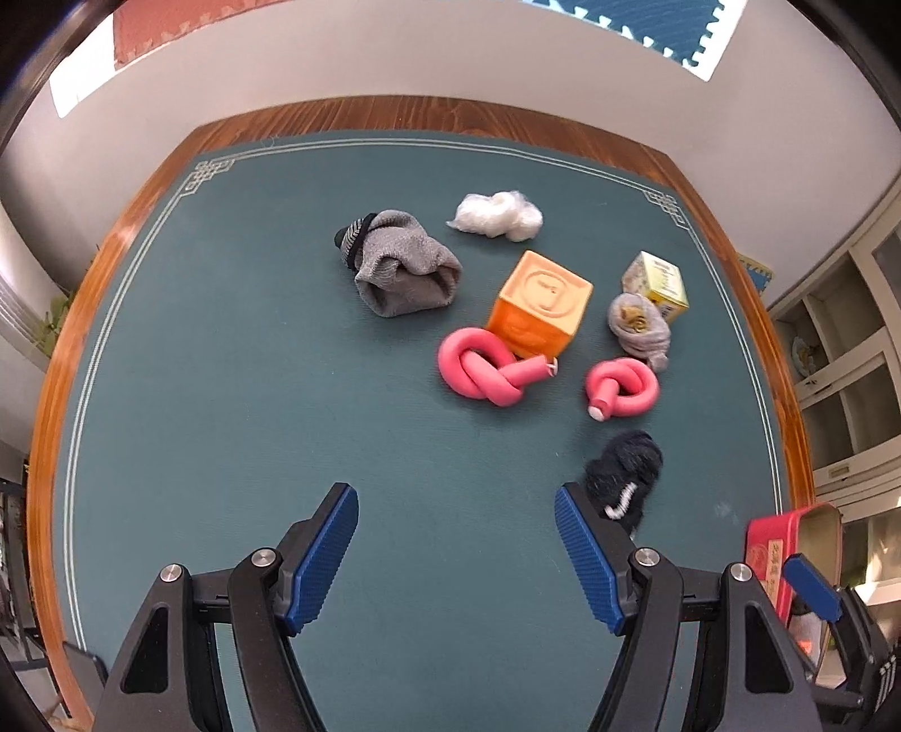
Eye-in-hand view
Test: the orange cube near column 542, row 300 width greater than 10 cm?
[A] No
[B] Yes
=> A
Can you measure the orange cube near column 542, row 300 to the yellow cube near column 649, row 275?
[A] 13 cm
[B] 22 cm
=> A
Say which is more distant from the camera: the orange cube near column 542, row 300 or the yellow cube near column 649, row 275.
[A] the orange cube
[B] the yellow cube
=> B
